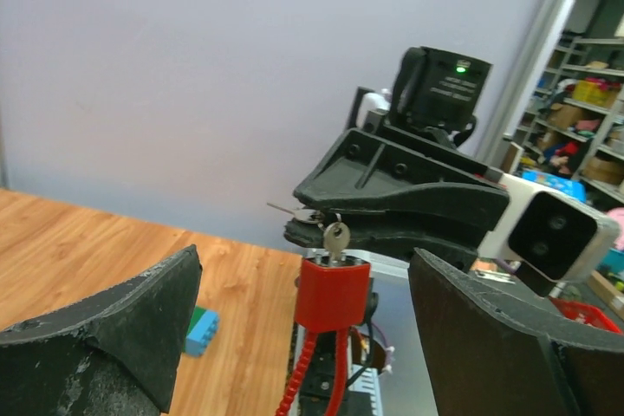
Please say if the red lock is on the left or right of the tool.

I'd say right.

how much to nudge the hand left or right for the blue block near (200, 335)
A rough figure will do.

Something like 15cm to the left.

How far ahead of the fingertips, along the approach axis, is the key near (335, 237)? A rough figure will do.

Something like 2cm.

How far off is the blue block near (200, 335) from whoever took this picture? A rough figure will do.

Roughly 53cm.

In order to align with the key near (335, 237), should the arm translate left or right?

Right for the key near (335, 237).

